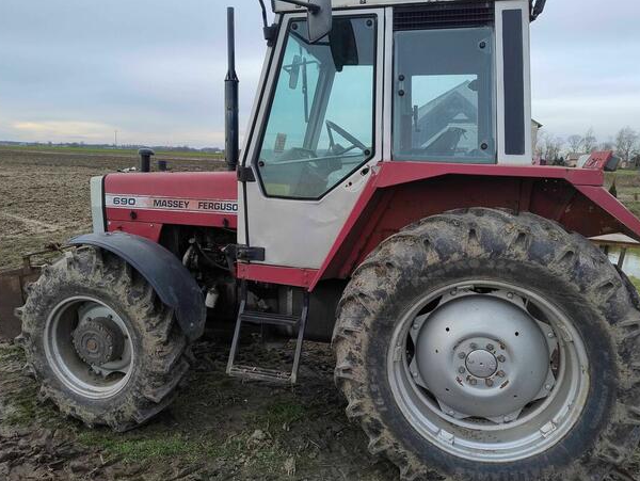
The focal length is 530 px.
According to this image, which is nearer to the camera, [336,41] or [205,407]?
[336,41]

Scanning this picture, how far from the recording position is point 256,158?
326cm

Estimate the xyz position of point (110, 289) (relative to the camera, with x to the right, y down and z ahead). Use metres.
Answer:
(-1.27, 0.30, 3.22)

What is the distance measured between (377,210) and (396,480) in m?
1.46

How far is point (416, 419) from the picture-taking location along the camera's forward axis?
273 cm

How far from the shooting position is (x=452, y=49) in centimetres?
287

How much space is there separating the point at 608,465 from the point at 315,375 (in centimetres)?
218

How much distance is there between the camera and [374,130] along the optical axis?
295cm

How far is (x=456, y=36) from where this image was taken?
9.37ft

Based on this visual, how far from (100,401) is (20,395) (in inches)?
33.0

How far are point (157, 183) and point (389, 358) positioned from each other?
2248mm

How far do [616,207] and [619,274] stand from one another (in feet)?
1.16

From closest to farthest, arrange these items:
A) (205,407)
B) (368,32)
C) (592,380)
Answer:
1. (592,380)
2. (368,32)
3. (205,407)

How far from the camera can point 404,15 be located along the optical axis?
289cm

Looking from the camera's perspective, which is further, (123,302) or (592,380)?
(123,302)

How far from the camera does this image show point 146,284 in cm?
325

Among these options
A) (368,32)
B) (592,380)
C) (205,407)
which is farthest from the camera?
(205,407)

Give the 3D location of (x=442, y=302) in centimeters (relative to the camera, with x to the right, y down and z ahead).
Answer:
(63, 32, 274)

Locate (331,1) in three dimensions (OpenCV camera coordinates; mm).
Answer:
(58, -1243, 2765)

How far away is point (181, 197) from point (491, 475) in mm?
2659

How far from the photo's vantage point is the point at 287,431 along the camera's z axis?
332cm

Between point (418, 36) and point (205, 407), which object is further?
point (205, 407)

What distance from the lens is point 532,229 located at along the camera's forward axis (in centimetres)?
247
